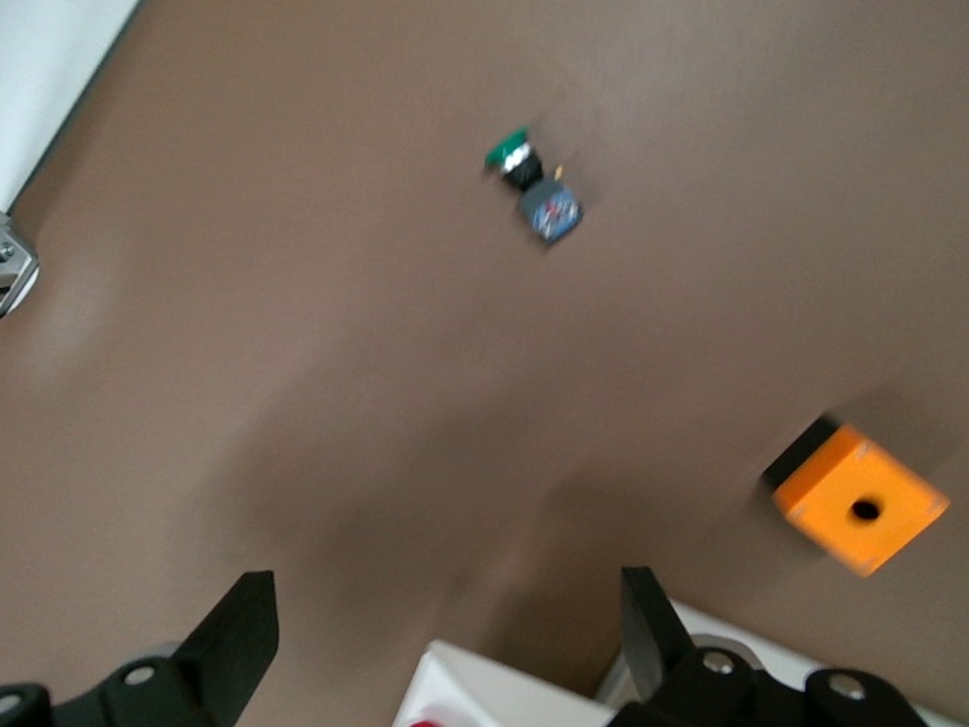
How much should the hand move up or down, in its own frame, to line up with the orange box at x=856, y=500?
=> 2.6 inches down.
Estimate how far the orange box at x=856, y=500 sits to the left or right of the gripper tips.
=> 10.9 inches to the right.
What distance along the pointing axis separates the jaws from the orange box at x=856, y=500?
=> 9.6 inches.
